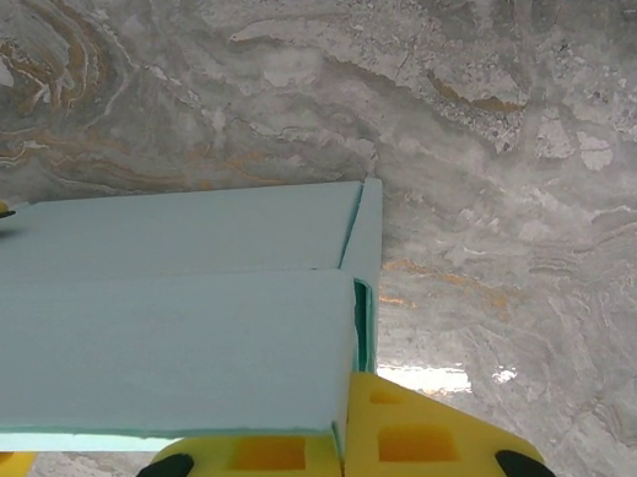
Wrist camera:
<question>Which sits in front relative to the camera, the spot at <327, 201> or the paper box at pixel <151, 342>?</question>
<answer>The paper box at pixel <151, 342>, by the look of it.</answer>
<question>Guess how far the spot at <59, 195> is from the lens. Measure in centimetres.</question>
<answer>It's about 21.6 centimetres away.</answer>
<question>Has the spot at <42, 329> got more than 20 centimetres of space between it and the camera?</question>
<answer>no</answer>
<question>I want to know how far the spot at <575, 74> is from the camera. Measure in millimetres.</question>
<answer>Its depth is about 178 millimetres.</answer>
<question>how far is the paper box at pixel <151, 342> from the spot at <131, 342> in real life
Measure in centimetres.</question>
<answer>Looks like 0.4 centimetres.</answer>
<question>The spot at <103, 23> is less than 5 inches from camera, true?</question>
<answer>no</answer>
